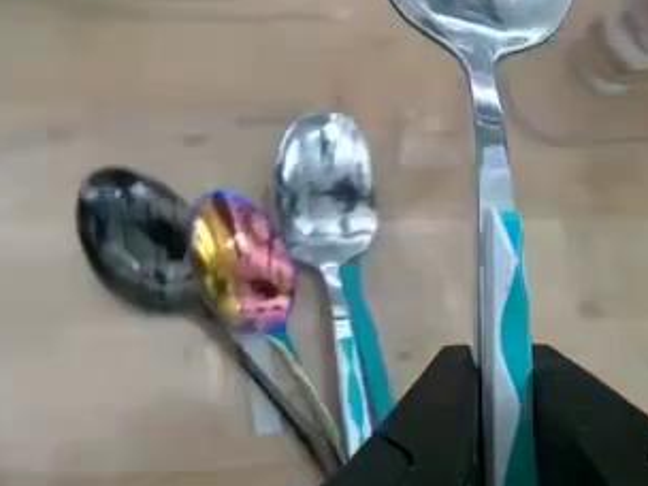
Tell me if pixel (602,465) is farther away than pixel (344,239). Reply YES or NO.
NO

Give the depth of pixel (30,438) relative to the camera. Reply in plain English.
The depth is 24.0 cm.

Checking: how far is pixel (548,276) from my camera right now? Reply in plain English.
Depth: 29.5 cm.

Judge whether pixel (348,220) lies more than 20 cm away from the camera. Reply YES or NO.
YES

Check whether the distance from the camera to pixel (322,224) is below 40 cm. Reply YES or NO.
YES

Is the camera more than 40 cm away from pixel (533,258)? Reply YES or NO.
NO

